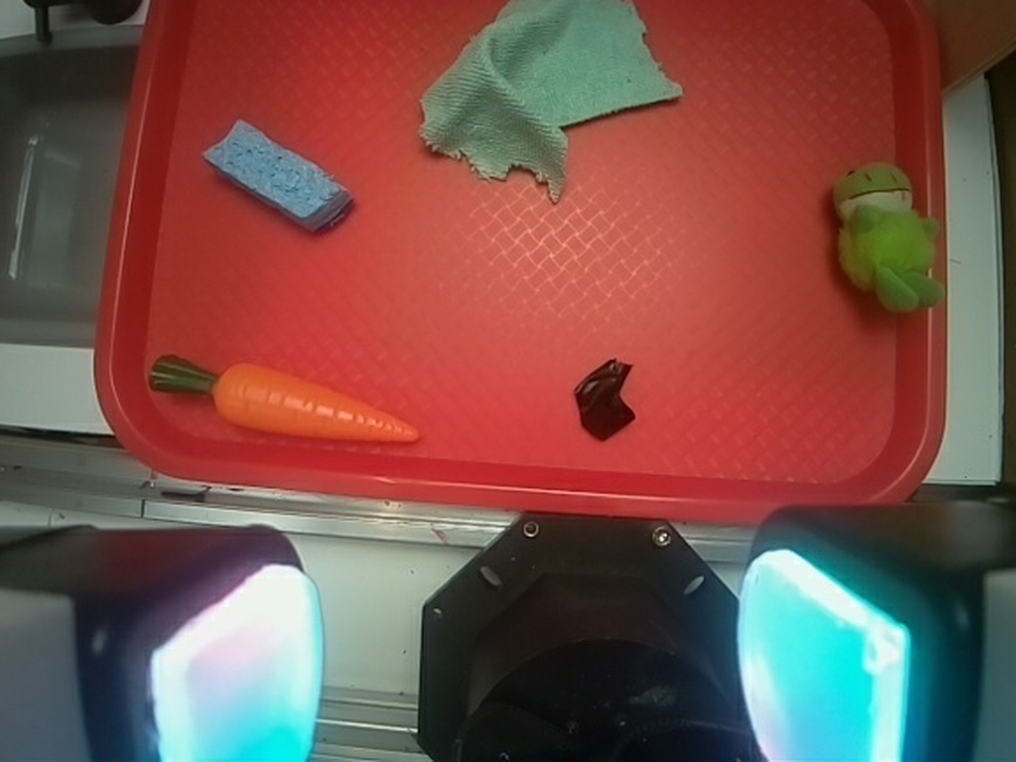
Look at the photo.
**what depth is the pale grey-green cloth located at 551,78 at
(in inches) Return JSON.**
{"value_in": 11}

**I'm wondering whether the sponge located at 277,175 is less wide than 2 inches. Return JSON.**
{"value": true}

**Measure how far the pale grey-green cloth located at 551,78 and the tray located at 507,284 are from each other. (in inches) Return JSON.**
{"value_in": 4}

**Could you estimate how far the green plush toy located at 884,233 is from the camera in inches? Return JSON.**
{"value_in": 10}

